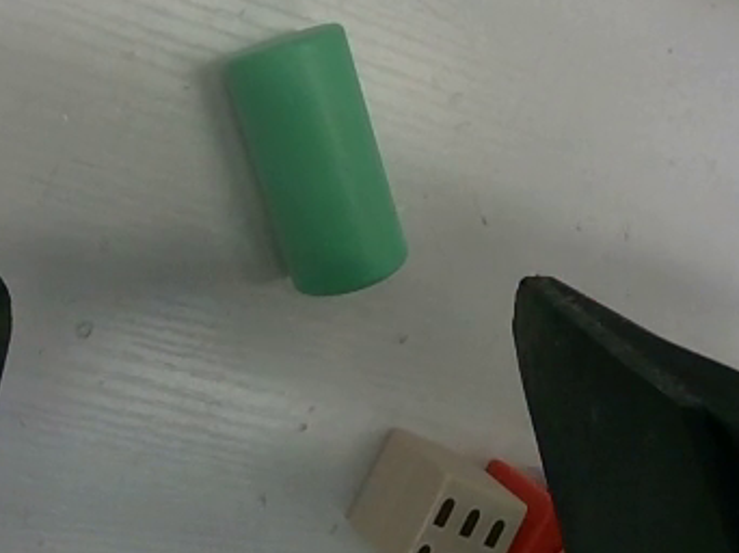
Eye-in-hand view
Sliding a ruler held flat across the picture from its bottom edge upward, which of the tan cube at (x=441, y=523) or the green cylinder at (x=297, y=91) does the ruler reach first? Return JSON.
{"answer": "the tan cube"}
Going sideways from the right border of the picture to the tan cube at (x=441, y=523), would the path cross the green cylinder at (x=297, y=91)'s horizontal position? Return JSON.
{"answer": "no"}
If a tool must reach the tan cube at (x=441, y=523) from the side facing the green cylinder at (x=297, y=91), is that left or right, from the camera's view? Return JSON.
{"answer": "left"}
